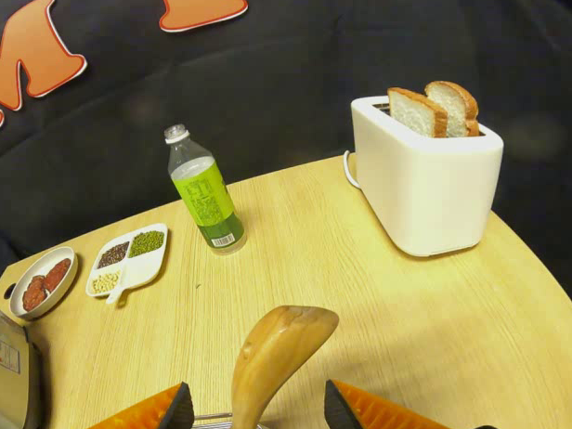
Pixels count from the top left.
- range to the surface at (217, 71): 48.2 centimeters.
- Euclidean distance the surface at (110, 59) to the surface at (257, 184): 40.9 centimeters.
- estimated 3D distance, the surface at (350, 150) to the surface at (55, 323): 69.2 centimeters.
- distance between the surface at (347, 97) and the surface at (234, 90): 22.1 centimeters.
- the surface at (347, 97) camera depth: 55.0 centimeters.
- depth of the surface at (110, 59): 41.2 centimeters.
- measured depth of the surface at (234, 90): 51.2 centimeters.
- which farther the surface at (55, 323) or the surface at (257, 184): The surface at (257, 184).
